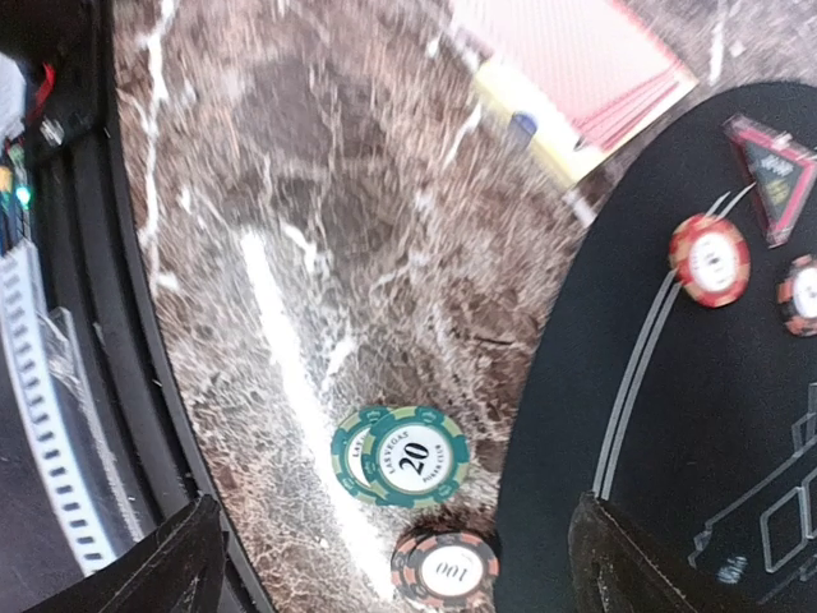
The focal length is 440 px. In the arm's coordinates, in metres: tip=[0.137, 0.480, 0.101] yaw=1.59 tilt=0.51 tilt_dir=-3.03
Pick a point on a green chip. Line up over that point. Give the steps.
Green chip: at (415, 450)
Spot straight below the gripper: (407, 460)
Error right in the image ≈ 0.003 m
Error up in the image ≈ 0.005 m
Image right, in the arm's axes = (cos(yaw), sin(yaw)) = (cos(1.59), sin(1.59)) = (-0.019, 1.000)
Image up, in the arm's axes = (-sin(yaw), cos(yaw)) = (-1.000, -0.019)
Move = error right × image right + error up × image up = 0.003 × (-0.019, 1.000) + 0.005 × (-1.000, -0.019) = (-0.005, 0.003) m
Goal = tip + move = (0.137, 0.480) + (-0.005, 0.003) = (0.132, 0.483) m
Distance to move = √((-0.005)² + 0.003²) = 0.006 m
Already lined up (within 0.02 m)? 0.006 < 0.02, so yes
